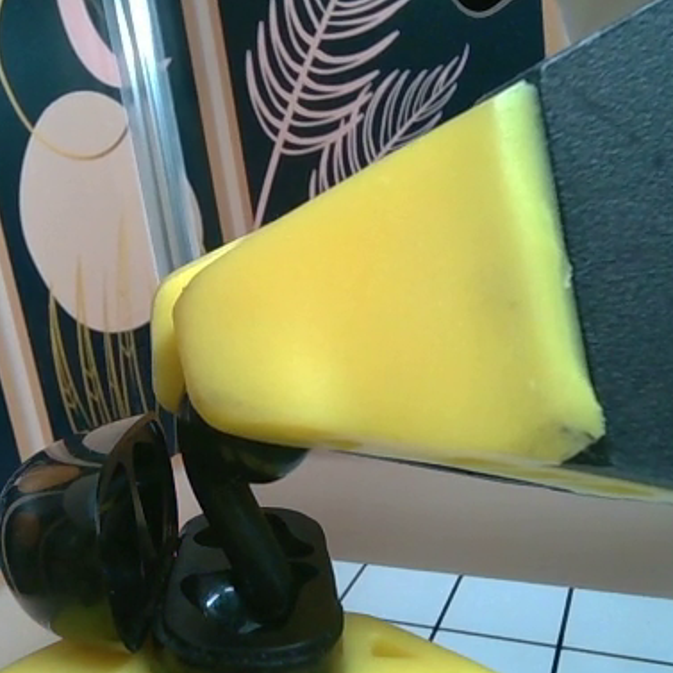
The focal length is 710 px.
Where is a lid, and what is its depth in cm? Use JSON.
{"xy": [90, 509], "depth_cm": 7.7}
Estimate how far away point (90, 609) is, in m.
0.079
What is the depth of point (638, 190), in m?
0.063
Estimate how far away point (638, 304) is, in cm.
6.3
